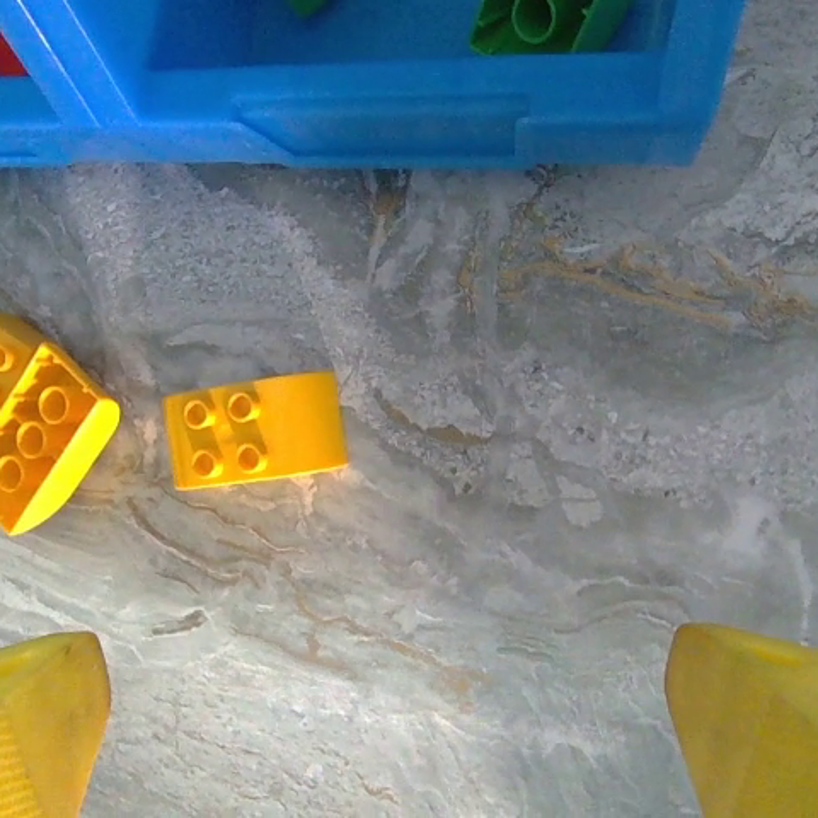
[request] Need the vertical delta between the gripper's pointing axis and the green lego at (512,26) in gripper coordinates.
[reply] 9.1 cm up
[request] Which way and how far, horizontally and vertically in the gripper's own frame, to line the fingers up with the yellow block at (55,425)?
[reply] 11.3 cm left, 3.1 cm down
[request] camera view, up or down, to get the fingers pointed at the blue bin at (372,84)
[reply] up
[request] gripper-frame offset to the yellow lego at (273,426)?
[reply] 3.4 cm left, 2.2 cm down, 11.7 cm forward
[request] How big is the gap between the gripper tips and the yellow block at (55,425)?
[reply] 18.0 cm
